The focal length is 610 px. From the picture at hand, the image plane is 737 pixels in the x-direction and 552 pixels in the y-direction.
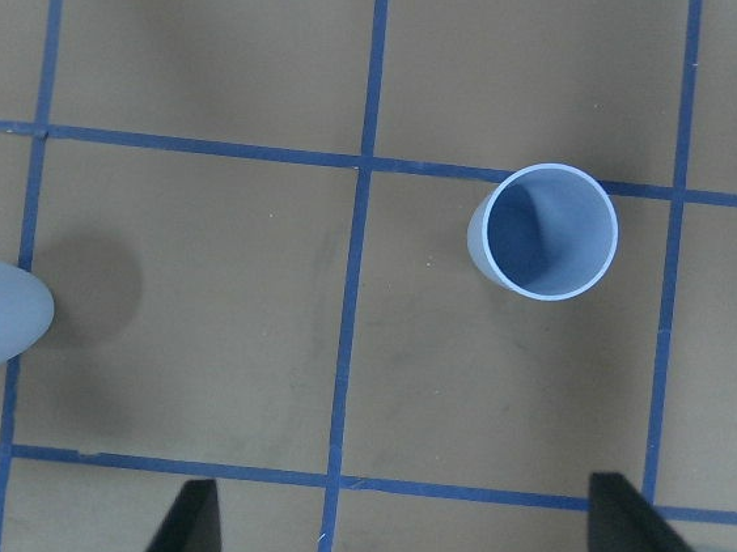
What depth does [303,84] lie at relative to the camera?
1.475ft

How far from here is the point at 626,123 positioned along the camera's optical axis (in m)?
0.46

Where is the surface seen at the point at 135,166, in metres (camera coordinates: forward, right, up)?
(0.446, -0.172, 0.081)

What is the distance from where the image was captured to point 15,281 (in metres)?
0.39

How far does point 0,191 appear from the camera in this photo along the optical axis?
44.4 centimetres

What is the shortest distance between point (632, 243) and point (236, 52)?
0.33m

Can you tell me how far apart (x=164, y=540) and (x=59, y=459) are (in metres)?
0.39

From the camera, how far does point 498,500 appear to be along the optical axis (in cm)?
45.9

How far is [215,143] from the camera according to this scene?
1.470ft

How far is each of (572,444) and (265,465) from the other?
23.0cm

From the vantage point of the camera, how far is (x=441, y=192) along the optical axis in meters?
0.45

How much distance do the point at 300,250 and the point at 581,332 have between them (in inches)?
8.62

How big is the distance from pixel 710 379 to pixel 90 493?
0.47 m

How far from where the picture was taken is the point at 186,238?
44.9 cm

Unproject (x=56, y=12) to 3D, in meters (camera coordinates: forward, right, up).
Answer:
(0.443, -0.231, 0.196)

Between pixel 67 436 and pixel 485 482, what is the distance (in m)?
0.31

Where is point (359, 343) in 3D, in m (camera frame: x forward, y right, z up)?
(0.454, -0.007, -0.050)

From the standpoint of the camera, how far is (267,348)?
452 millimetres
